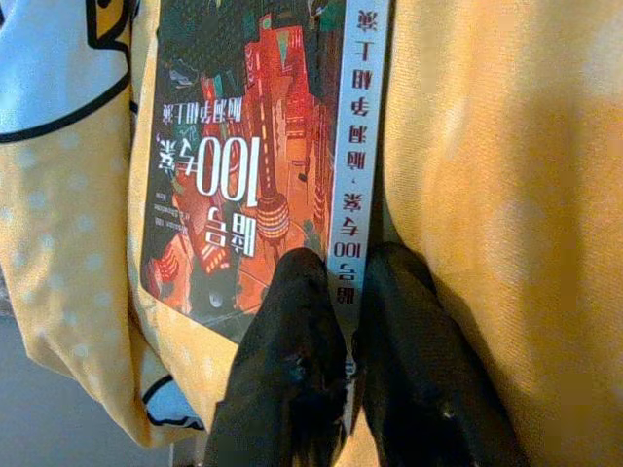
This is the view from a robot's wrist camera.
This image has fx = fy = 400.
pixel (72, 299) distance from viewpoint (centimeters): 25.0
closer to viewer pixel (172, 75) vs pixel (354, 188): pixel (354, 188)
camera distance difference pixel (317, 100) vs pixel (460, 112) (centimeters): 2.2
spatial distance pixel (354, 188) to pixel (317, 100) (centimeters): 2.5
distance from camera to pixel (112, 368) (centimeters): 28.0
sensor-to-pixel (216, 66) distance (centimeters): 14.5
